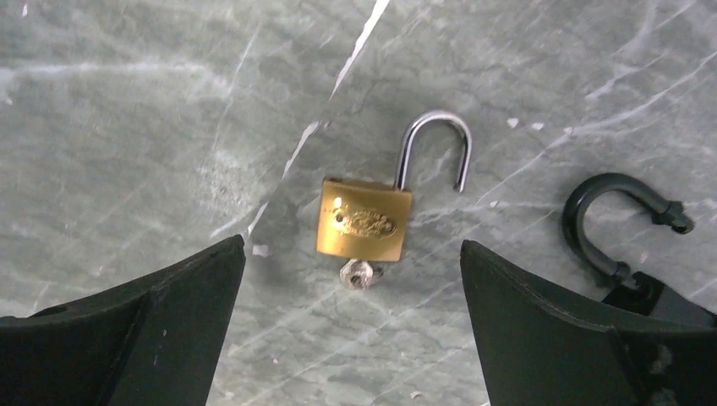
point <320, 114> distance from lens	14.8 centimetres
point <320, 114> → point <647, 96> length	13.4 centimetres
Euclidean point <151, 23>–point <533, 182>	16.6 centimetres
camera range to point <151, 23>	13.6 centimetres
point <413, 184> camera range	15.8 centimetres
